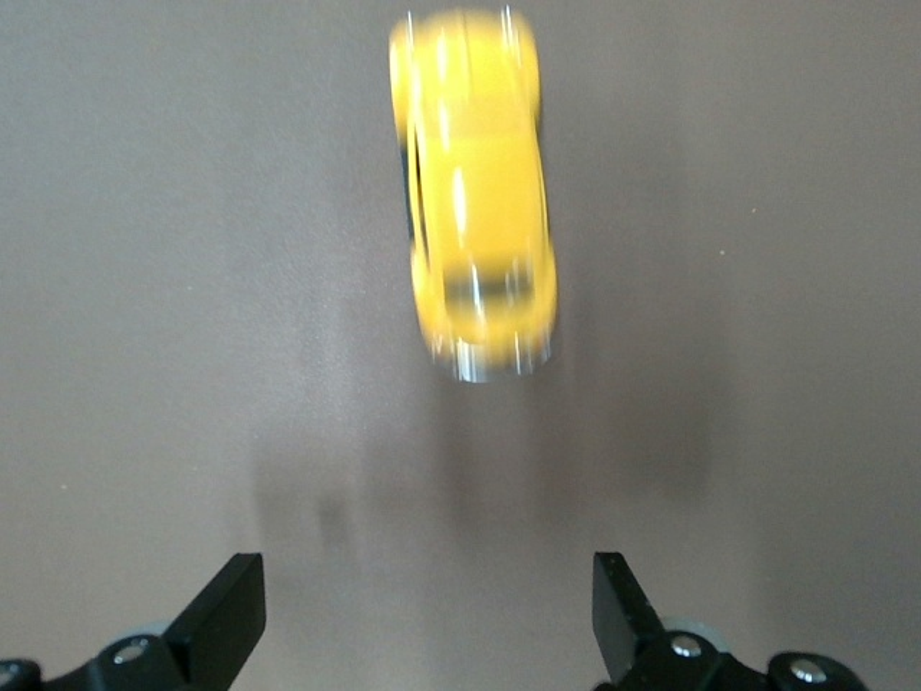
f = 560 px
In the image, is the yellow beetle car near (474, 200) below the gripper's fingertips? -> No.
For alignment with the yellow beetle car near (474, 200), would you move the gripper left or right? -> Looks like right.
